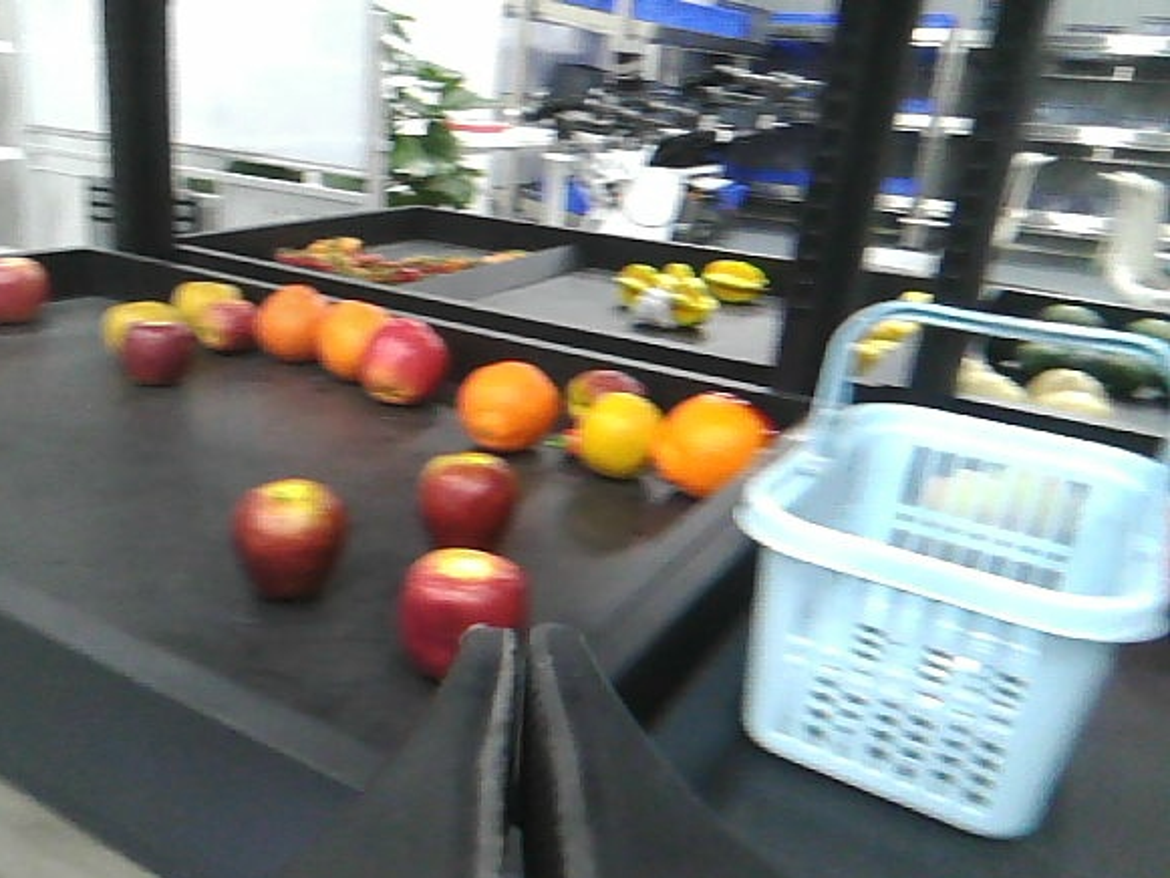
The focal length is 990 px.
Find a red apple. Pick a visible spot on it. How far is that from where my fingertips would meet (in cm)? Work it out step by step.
Where the fingertips would meet: pixel (520, 703), depth ≈ 12.0 cm
Red apple: pixel (456, 589), depth ≈ 59.1 cm
Forward = object depth − fingertip depth = 59.1 − 12.0 = 47.1 cm
Right of the fingertips ≈ -3.8 cm
Down from the fingertips ≈ 5.0 cm
Distance = √(forward² + right² + down²) = √(47.1² + (-3.8)² + 5.0²) = 47.5 cm
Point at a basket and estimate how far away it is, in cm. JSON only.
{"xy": [957, 679], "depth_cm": 48.9}
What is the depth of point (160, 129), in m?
1.51
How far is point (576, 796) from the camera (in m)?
0.08
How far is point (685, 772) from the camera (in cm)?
54.6
